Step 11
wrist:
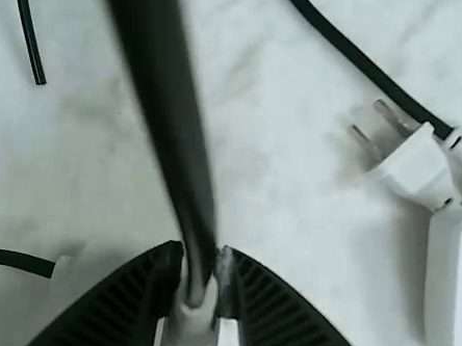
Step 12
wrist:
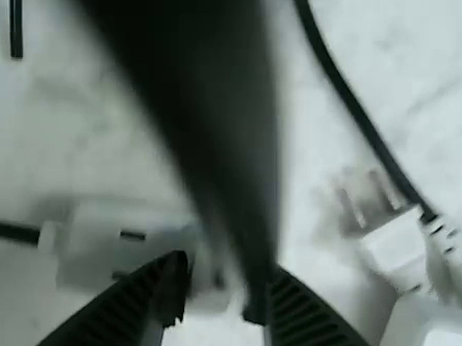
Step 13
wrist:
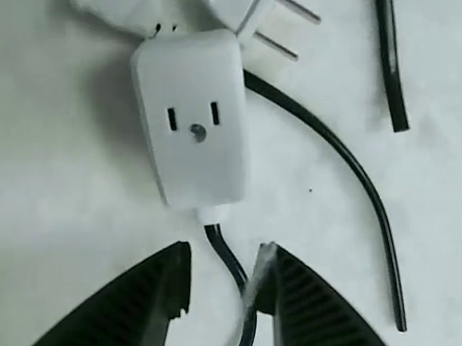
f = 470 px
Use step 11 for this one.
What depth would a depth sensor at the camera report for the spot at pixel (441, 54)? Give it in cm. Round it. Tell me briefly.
Maybe 17 cm.

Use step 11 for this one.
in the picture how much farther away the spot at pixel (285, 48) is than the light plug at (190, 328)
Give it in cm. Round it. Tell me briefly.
Roughly 5 cm farther from the camera.

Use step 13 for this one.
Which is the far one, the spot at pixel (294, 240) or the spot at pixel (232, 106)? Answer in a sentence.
That would be the spot at pixel (294, 240).

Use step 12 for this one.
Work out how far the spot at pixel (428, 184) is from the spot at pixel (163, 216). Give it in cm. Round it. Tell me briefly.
Straight line: 9 cm.

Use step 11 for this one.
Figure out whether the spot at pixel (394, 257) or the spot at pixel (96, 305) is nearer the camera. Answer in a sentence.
The nearer one is the spot at pixel (96, 305).

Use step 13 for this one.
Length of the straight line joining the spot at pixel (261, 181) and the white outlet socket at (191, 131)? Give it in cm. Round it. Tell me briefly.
Around 4 cm, point to point.

